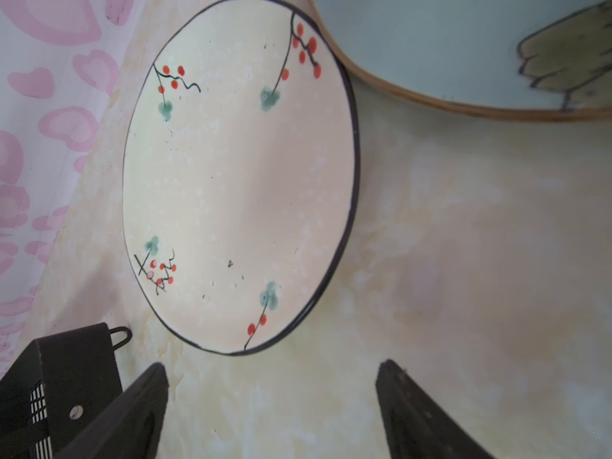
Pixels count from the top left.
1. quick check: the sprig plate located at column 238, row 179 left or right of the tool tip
Left
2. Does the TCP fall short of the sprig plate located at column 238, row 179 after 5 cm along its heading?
Yes
